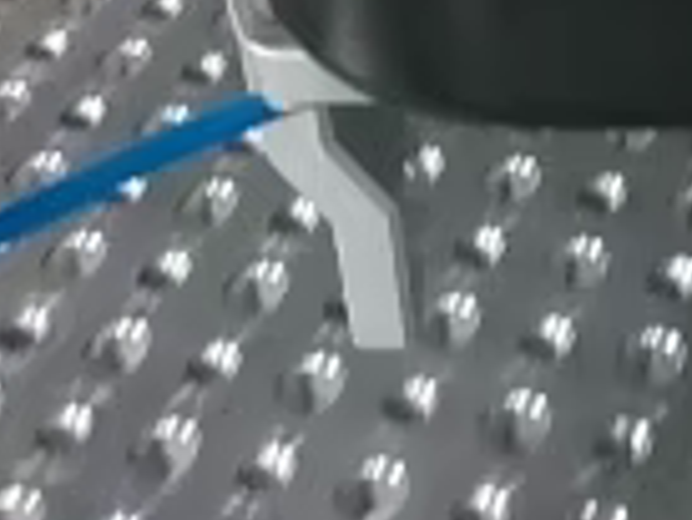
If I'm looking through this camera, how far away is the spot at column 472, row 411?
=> It's about 19.5 cm away.
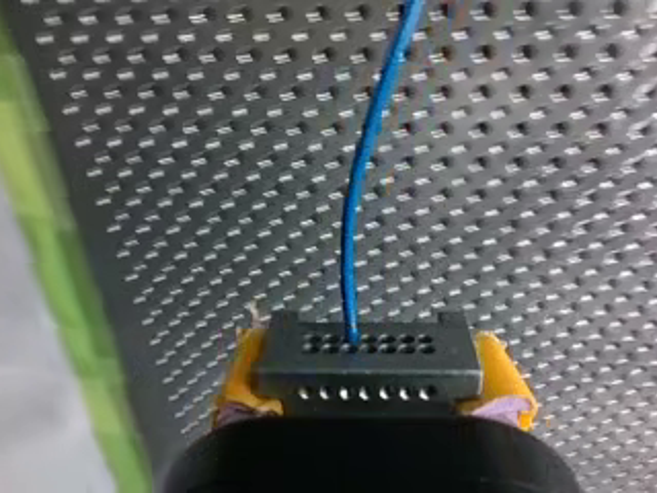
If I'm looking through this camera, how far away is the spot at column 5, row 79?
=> It's about 36.2 cm away.
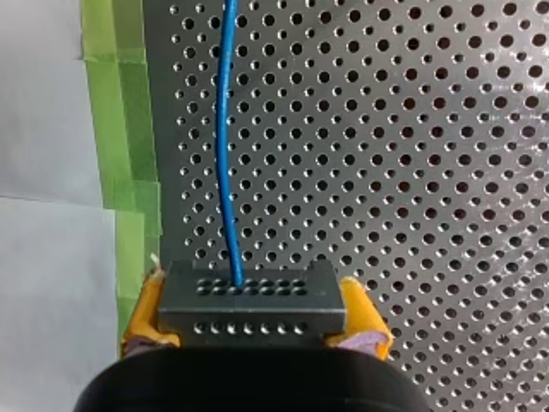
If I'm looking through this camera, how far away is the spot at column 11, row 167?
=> It's about 44.0 cm away.
